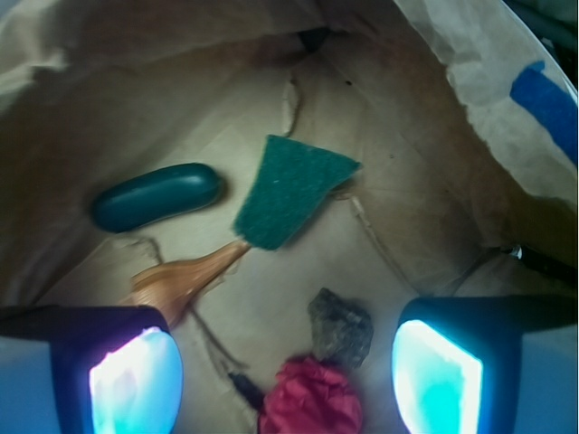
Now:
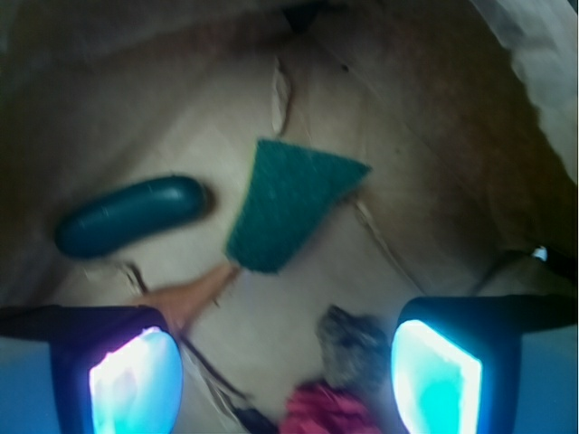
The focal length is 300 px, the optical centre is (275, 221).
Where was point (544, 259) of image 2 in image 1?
[519, 256]
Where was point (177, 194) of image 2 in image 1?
[196, 179]
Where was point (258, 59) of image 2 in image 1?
[274, 72]
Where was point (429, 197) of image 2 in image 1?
[417, 198]
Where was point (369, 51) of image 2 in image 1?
[369, 70]
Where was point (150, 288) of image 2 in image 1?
[166, 261]
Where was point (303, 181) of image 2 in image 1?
[302, 171]
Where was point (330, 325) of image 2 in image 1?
[321, 304]
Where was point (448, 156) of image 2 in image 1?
[436, 163]
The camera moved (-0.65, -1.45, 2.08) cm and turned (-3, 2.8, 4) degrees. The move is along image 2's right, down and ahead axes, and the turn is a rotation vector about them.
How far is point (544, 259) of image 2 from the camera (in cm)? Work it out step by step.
Match in image 1: (519, 256)
Lens distortion: too large to triangulate
Depth ≈ 12.1 cm
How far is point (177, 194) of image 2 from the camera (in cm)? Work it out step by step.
Match in image 1: (196, 179)
Lens distortion: small
Corrected for the turn = (196, 179) rotated by (3, -2.8, -4) degrees = (176, 168)
Shift in y = 168 - 194 = -26 px
Pixels from centre = 168 - 221 = -53 px
Depth = (focal length × move down - pixels from centre × move ahead) / shift = (300 × (-1.45) - (-53) × 2.08) / (-26) = (-435 - (-110.24)) / (-26) = -324.76 / (-26) = 12.5 cm
